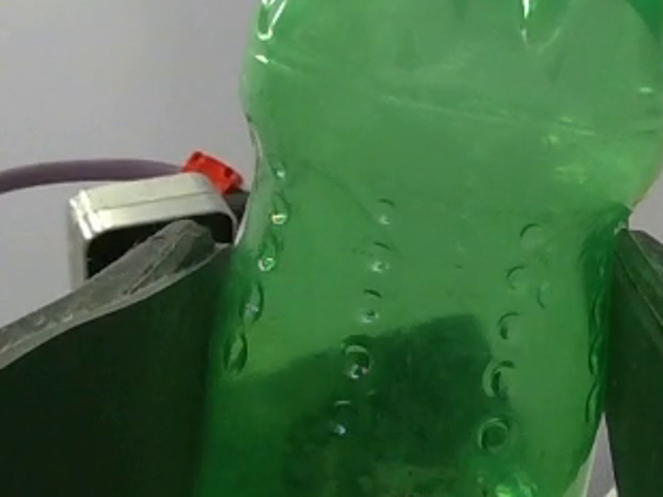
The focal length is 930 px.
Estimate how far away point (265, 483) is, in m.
0.119
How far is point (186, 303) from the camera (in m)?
0.120
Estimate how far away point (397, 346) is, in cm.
11.6
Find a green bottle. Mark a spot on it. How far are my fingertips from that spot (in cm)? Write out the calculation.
Where the fingertips would meet: pixel (409, 242), depth ~ 14.9 cm
Green bottle: pixel (457, 86), depth ~ 11.0 cm
Ahead = object depth - fingertip depth = 11.0 - 14.9 = -3.9 cm
Right of the fingertips ~ 0.6 cm
Down from the fingertips ~ -2.3 cm
Distance = sqrt(ahead**2 + right**2 + down**2) = sqrt((-3.9)**2 + 0.6**2 + (-2.3)**2) = 4.6 cm
